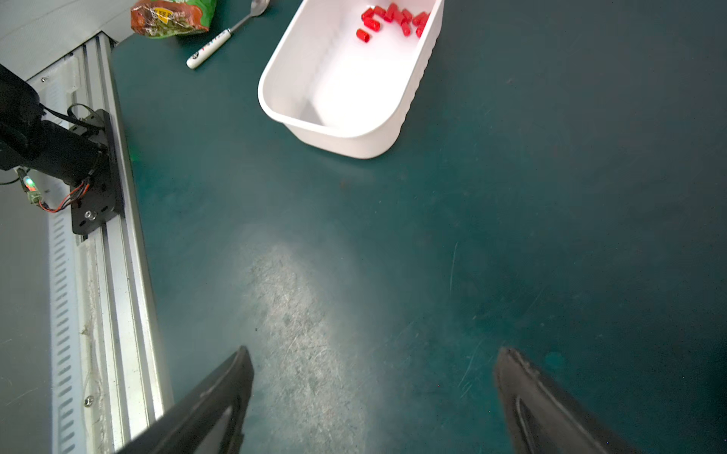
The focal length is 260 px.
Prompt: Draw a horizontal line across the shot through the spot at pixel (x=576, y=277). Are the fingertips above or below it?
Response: In the shot, the fingertips are below the spot at pixel (x=576, y=277).

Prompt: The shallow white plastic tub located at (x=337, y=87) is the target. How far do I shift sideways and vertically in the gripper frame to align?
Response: It's 1.9 inches left and 3.4 inches up in the gripper's frame.

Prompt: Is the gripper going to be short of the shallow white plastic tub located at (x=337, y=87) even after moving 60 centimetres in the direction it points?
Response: no

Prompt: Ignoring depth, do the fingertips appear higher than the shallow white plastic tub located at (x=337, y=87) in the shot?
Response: No.

